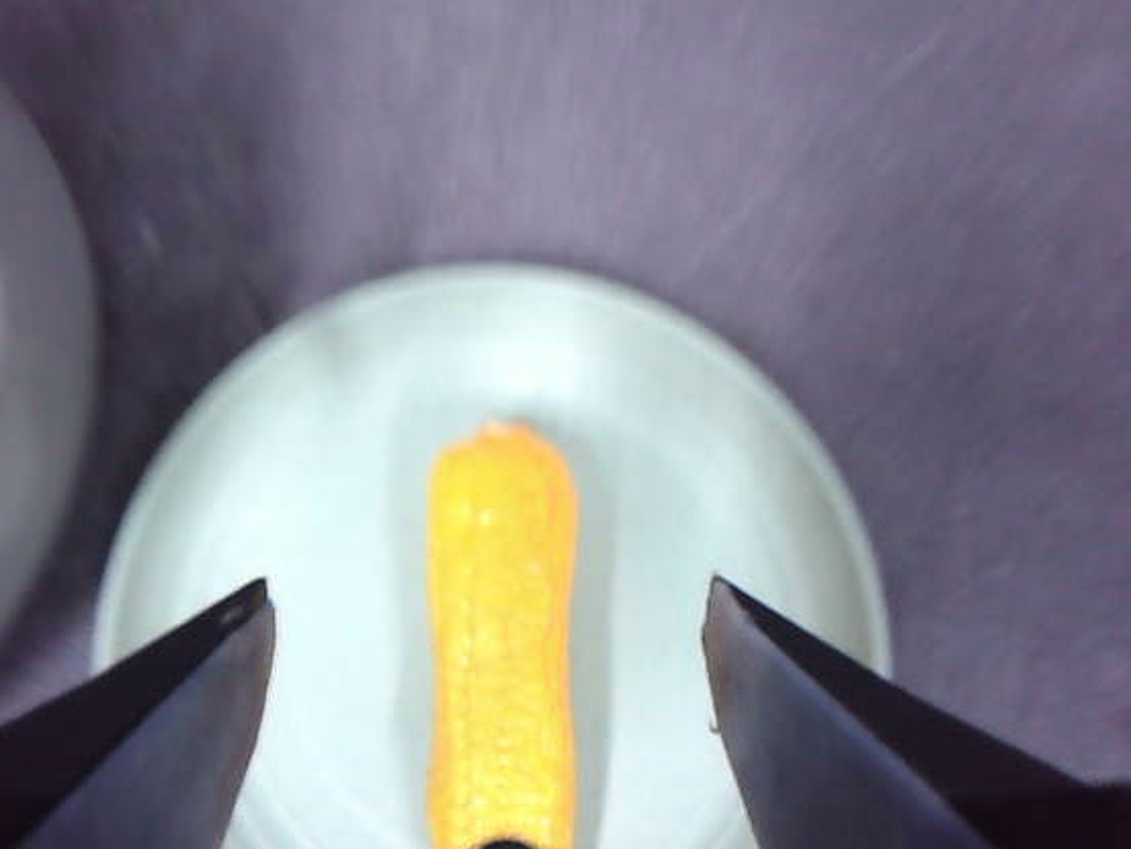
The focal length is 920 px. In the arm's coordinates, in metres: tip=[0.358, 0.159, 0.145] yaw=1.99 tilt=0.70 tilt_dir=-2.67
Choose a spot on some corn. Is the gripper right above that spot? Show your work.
Corn: at (503, 632)
Where the gripper would land: (500, 655)
Gap right in the picture ≈ 0.000 m
Gap up in the picture ≈ 0.005 m
Picture right, in the arm's axes = (cos(yaw), sin(yaw)) = (cos(1.99), sin(1.99)) = (-0.407, 0.913)
Picture up, in the arm's axes = (-sin(yaw), cos(yaw)) = (-0.913, -0.407)
Move = gap right · picture right + gap up · picture up = 0.000 · (-0.407, 0.913) + 0.005 · (-0.913, -0.407) = (-0.005, -0.002) m
New position = tip + move = (0.358, 0.159) + (-0.005, -0.002) = (0.353, 0.157) m
Distance to move = √((-0.005)² + (-0.002)²) = 0.005 m
Lined up (within 0.02 m)? 0.005 < 0.02, so yes
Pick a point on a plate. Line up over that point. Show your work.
Plate: at (744, 448)
Where the gripper would land: (500, 655)
Gap right in the picture ≈ 0.066 m
Gap up in the picture ≈ 0.057 m
Picture right, in the arm's axes = (cos(yaw), sin(yaw)) = (cos(1.99), sin(1.99)) = (-0.407, 0.913)
Picture up, in the arm's axes = (-sin(yaw), cos(yaw)) = (-0.913, -0.407)
Move = gap right · picture right + gap up · picture up = 0.066 · (-0.407, 0.913) + 0.057 · (-0.913, -0.407) = (-0.079, 0.037) m
New position = tip + move = (0.358, 0.159) + (-0.079, 0.037) = (0.279, 0.196) m
Distance to move = √((-0.079)² + 0.037²) = 0.087 m
Lined up before the move (within 0.02 m)? 0.087 ≥ 0.02, so no
